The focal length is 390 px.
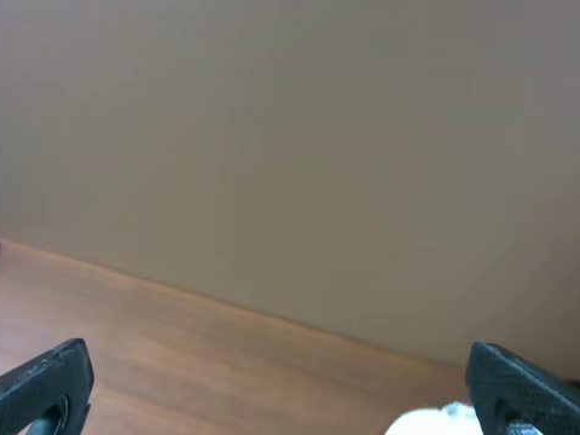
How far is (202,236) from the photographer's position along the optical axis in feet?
2.06

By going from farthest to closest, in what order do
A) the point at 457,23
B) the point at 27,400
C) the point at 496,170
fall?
the point at 496,170
the point at 457,23
the point at 27,400

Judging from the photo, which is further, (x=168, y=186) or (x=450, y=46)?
(x=168, y=186)

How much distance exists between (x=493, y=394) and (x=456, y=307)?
53.2cm

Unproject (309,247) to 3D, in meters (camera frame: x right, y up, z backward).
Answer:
(0.030, -0.044, -0.591)

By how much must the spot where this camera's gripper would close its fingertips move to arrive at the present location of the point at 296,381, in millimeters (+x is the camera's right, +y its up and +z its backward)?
(9, -179, -415)

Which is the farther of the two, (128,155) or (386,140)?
(128,155)

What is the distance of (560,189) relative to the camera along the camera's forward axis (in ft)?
1.60

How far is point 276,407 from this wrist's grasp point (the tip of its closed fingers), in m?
0.41

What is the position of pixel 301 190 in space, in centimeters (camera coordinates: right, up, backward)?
(1.7, 3.9, -56.6)

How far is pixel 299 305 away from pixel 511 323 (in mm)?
311

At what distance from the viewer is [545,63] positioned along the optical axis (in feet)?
1.47

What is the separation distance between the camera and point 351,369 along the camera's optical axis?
0.55m

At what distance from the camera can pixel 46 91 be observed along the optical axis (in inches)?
24.01

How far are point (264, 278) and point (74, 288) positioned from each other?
0.30 meters

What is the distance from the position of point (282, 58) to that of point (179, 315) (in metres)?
0.40

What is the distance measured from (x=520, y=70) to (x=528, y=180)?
0.14 meters

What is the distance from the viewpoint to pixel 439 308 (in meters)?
0.58

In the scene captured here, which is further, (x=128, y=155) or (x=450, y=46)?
(x=128, y=155)

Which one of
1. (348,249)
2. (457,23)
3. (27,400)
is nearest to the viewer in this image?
(27,400)

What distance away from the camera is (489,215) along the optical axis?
51.8 centimetres

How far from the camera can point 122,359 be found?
492mm

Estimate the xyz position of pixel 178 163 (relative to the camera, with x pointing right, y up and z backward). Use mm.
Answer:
(-170, 82, -597)

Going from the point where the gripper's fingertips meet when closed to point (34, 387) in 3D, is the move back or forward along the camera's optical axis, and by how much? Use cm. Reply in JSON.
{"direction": "back", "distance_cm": 2.3}

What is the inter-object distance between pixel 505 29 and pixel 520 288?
33.5cm

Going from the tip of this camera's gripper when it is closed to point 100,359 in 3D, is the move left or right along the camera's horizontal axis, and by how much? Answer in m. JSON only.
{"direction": "left", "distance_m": 0.235}

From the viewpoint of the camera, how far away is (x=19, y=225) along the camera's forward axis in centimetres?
70.9
